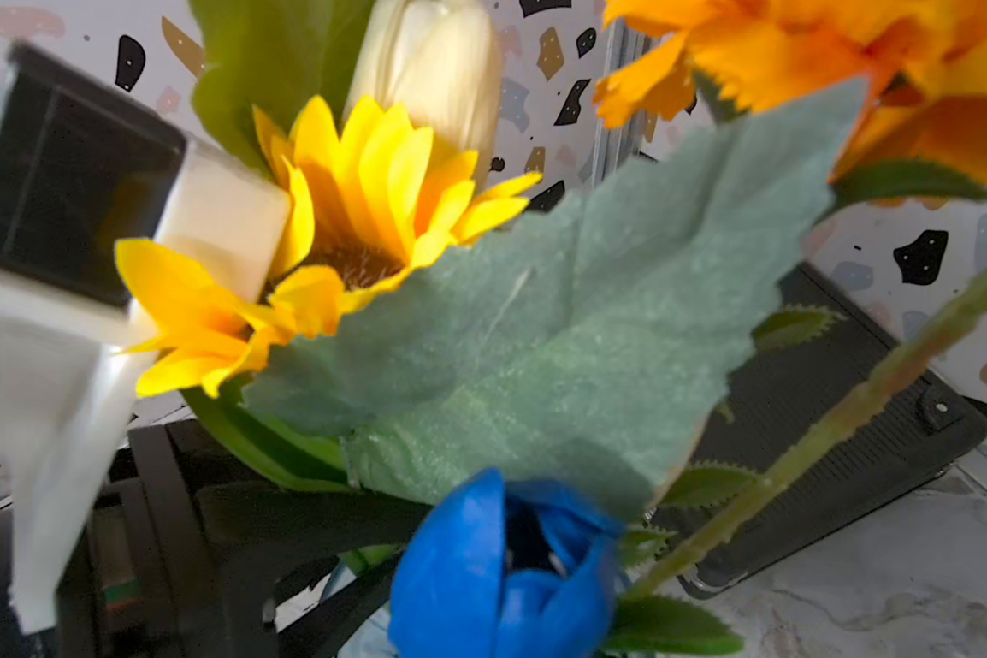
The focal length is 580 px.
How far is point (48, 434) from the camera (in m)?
0.108
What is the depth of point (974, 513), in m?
0.390
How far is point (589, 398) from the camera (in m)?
0.090
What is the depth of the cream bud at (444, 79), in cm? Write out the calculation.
True size ≈ 2.8 cm
Edge pixels: (359, 54), (499, 96)
Apparent size = √((499 − 359)² + (96 − 54)²) = 146 px
Distance from the camera = focal length × true size ÷ apparent size = 580 × 2.8 ÷ 146 = 11.1 cm
